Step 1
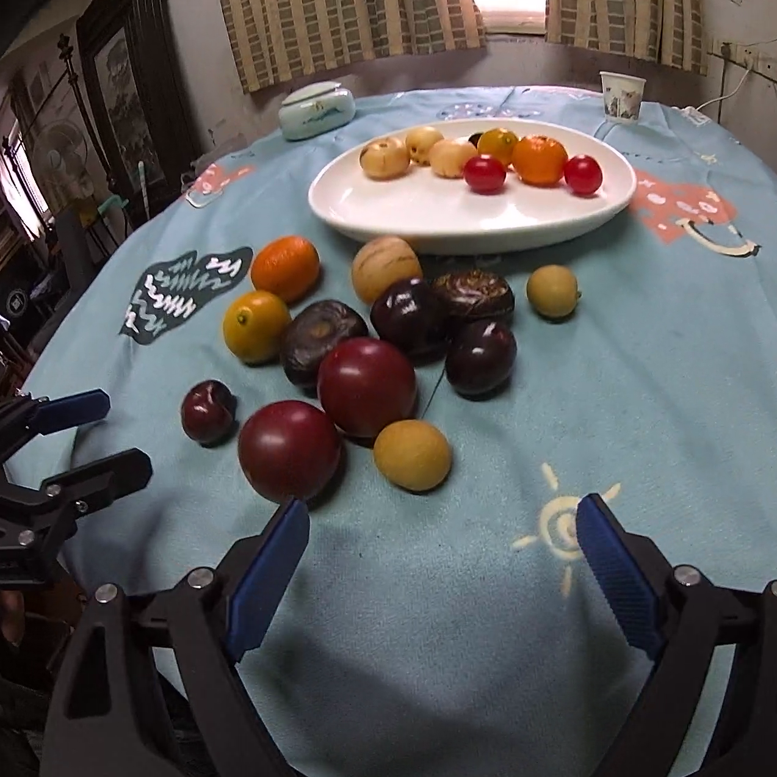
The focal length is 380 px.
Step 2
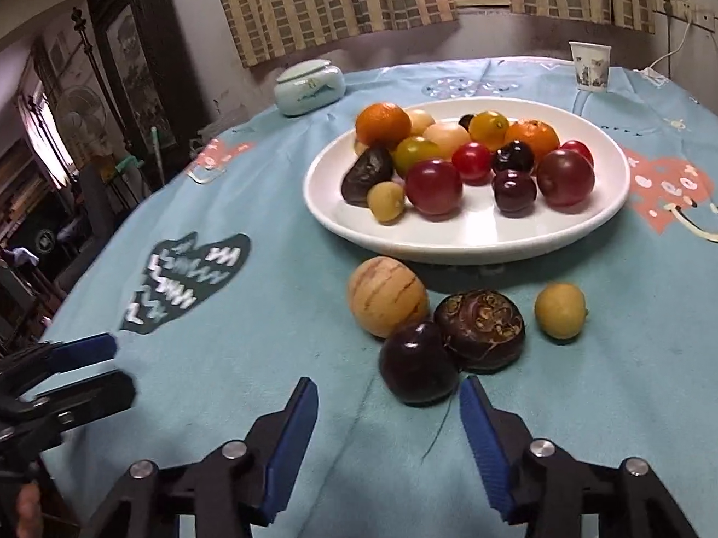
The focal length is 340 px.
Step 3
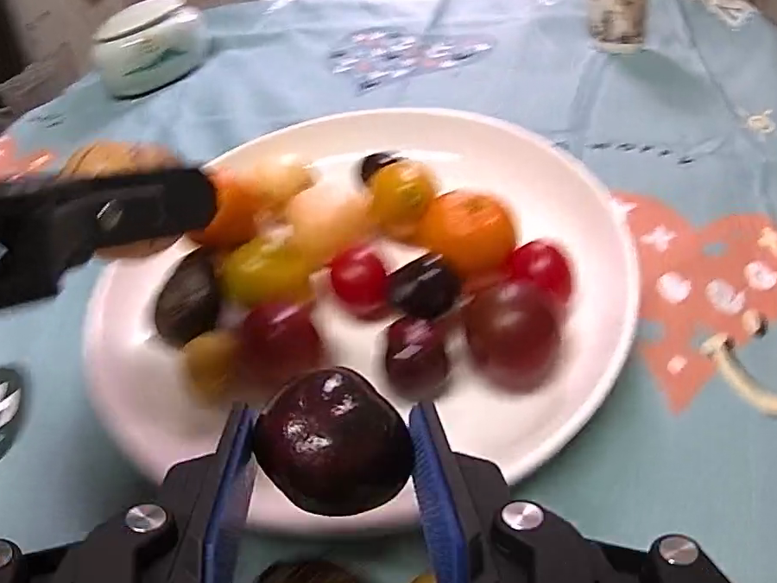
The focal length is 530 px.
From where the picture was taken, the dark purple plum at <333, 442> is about 106 millimetres away.
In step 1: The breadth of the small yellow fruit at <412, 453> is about 29 millimetres.
